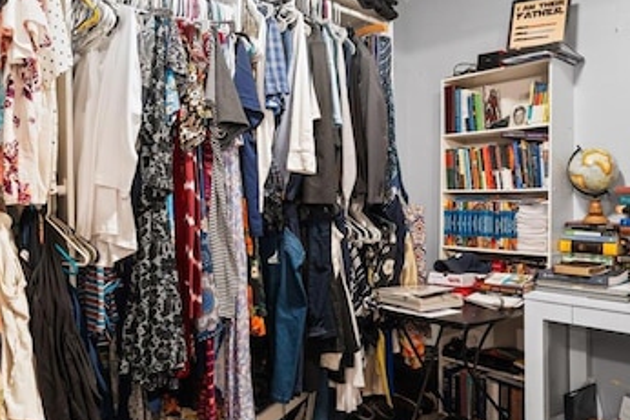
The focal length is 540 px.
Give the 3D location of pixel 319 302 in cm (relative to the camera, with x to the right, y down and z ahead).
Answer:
(2, 37, 218)

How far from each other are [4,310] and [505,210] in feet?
7.46

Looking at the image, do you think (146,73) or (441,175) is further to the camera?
(441,175)

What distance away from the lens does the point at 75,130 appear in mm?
1706

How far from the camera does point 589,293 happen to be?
7.36 ft

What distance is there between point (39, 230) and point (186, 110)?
0.58m

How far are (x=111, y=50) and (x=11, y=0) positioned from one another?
35 cm

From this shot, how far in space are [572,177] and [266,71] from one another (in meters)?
1.54

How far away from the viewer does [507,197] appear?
2908 mm

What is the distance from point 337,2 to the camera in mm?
2617

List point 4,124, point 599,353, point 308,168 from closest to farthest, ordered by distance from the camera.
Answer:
point 4,124, point 308,168, point 599,353

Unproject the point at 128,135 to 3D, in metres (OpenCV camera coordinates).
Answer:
(-0.55, -0.22, 1.59)

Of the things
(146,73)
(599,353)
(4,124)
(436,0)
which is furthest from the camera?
(436,0)

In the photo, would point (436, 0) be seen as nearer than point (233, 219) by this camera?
No

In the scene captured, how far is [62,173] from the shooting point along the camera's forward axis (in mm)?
1661

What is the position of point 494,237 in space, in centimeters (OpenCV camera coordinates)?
(93, 14, 283)

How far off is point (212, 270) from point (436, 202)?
190 cm

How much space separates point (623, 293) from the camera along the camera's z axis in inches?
86.1

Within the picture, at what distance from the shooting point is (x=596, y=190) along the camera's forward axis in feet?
8.24

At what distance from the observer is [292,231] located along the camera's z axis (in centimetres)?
219

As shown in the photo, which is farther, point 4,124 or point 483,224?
point 483,224

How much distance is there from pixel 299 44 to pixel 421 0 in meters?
1.54

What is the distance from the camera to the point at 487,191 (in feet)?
9.23
